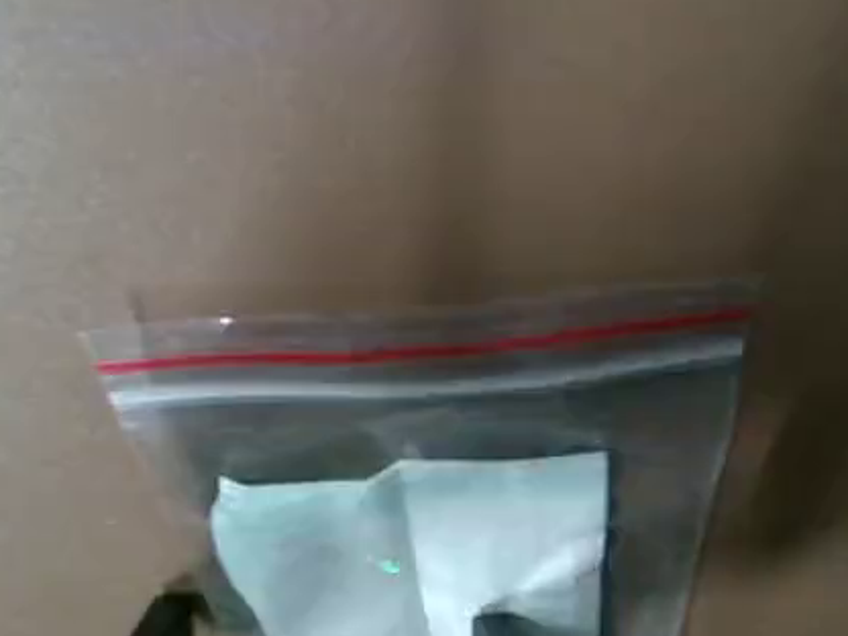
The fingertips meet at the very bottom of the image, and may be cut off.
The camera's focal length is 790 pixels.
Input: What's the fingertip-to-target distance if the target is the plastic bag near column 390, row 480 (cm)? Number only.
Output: 4.9
